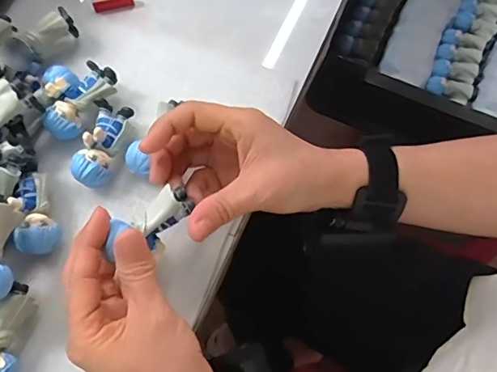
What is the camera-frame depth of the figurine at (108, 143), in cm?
34.8
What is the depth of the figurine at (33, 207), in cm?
32.8
